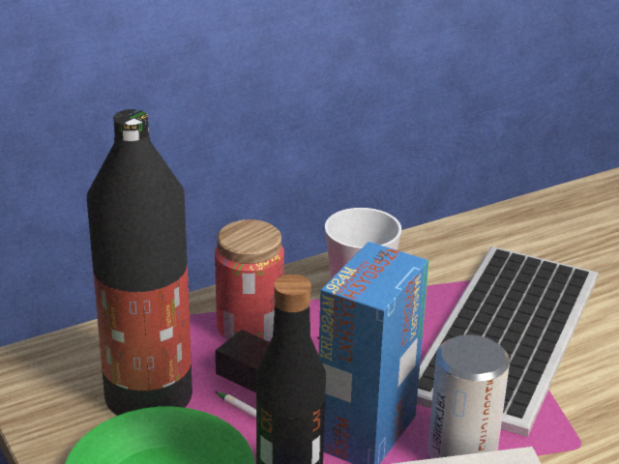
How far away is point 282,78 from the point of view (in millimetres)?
1656

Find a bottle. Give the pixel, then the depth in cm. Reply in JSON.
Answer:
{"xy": [290, 383], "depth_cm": 101.3}

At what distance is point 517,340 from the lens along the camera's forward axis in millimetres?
1288

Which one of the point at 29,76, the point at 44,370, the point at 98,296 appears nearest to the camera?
the point at 98,296

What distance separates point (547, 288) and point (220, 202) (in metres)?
0.53

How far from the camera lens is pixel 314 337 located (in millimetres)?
1314

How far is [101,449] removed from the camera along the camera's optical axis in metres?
1.14

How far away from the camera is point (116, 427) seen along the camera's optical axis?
3.800 ft

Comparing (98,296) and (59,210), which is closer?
(98,296)

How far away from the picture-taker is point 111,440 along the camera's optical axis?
1.15 metres

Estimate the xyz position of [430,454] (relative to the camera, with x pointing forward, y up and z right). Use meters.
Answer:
(1.146, -0.210, 0.115)

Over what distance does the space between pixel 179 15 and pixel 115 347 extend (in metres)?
0.54

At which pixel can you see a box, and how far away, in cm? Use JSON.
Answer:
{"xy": [371, 351], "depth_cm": 106.8}

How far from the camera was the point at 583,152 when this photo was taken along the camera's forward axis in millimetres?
2034

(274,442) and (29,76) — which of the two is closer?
(274,442)

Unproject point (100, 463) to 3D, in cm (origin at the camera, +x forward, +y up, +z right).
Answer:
(112.9, -21.4, -19.4)

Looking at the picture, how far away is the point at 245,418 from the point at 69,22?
0.55 metres

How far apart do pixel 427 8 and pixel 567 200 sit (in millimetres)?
355

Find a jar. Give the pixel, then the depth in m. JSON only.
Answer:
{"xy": [247, 277], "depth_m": 1.247}

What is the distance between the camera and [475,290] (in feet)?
4.49
